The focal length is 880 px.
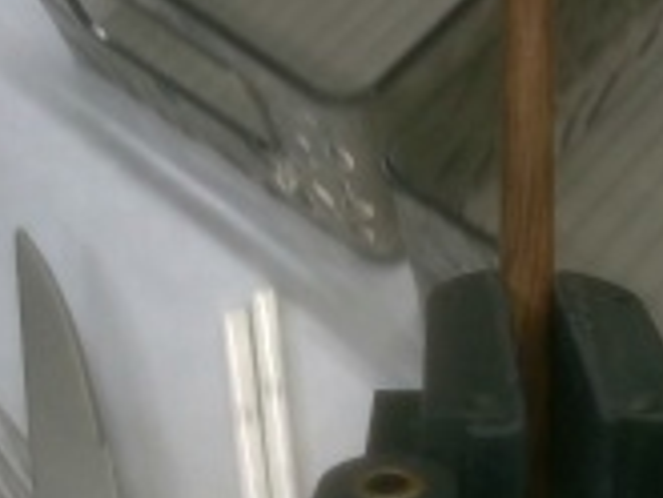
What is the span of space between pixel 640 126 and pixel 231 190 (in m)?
0.129

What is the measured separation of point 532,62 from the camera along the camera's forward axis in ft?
0.298

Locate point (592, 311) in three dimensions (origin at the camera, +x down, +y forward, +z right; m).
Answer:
(0.006, 0.082, 0.025)

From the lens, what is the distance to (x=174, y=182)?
0.286 meters

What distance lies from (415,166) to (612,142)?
96 millimetres

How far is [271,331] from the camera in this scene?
0.253 m

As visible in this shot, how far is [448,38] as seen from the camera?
196mm

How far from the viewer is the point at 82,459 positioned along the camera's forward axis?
22.5cm

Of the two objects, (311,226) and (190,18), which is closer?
(190,18)

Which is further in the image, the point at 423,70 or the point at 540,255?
the point at 423,70

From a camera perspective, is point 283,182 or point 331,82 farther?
point 331,82

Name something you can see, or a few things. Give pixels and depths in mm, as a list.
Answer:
- stick (524, 82): 90 mm

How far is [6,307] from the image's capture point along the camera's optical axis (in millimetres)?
273

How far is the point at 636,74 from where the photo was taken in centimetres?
27.3

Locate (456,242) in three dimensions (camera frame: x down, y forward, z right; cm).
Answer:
(-0.1, 17.7, 2.6)

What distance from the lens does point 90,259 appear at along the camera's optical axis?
27.7 cm

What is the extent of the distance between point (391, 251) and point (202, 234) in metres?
0.060

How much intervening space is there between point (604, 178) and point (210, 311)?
123 mm
